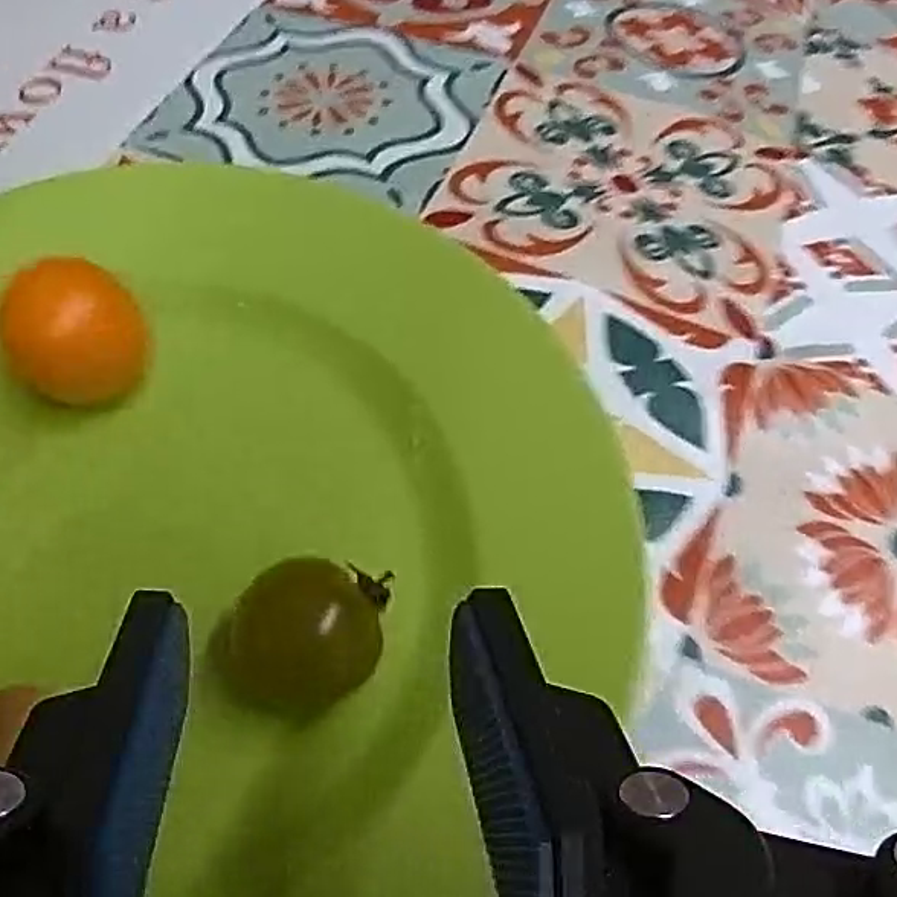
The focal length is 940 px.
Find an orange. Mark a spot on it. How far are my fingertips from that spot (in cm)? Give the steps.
Where the fingertips would meet: pixel (326, 624), depth ≈ 12.9 cm
Orange: pixel (72, 328), depth ≈ 20.4 cm
Forward = object depth - fingertip depth = 20.4 - 12.9 = 7.5 cm
Right of the fingertips ≈ -5.6 cm
Down from the fingertips ≈ -4.4 cm
Distance = sqrt(forward^2 + right^2 + down^2) = sqrt(7.5^2 + (-5.6)^2 + (-4.4)^2) = 10.3 cm
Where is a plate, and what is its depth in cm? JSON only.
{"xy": [351, 391], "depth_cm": 21.7}
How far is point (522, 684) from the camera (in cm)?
9.7
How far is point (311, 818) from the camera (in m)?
0.159
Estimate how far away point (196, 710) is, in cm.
17.6
